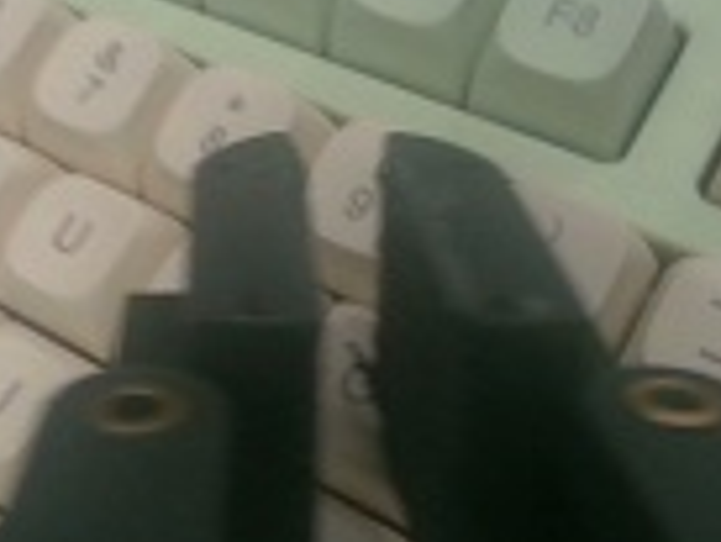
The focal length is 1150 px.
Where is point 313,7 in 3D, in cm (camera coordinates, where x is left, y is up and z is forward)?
(0.6, 3.1, 13.4)

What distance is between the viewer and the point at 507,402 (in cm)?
7.8

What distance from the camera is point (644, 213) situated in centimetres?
12.2

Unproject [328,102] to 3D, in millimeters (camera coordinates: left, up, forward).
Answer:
(4, 19, 130)

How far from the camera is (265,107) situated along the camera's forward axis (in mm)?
125

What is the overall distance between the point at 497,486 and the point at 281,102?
0.060m

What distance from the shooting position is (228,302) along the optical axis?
0.256ft

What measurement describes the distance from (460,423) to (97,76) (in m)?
0.073

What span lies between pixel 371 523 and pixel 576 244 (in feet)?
0.111

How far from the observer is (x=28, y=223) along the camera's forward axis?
126mm

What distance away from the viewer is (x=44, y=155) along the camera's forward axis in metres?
0.135

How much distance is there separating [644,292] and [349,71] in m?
0.045

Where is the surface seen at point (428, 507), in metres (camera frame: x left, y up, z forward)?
(-0.005, -0.017, 0.084)

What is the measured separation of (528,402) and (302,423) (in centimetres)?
1.5

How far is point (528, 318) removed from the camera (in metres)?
0.078

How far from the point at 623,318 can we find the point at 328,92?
4.4 cm

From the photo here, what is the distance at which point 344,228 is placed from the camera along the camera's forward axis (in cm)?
10.8

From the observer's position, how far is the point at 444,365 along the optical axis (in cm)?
8.1
